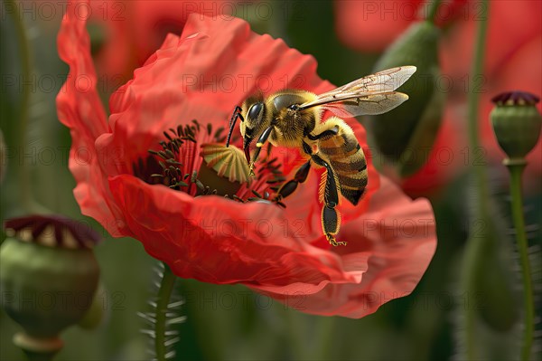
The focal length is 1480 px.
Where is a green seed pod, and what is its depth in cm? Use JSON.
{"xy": [421, 106], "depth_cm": 17.8}
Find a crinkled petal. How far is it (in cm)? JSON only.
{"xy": [222, 239], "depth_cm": 14.6}
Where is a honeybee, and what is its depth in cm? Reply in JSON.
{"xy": [320, 135], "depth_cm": 16.5}
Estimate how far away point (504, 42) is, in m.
0.225
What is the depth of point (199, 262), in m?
0.148
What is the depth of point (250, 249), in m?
0.146
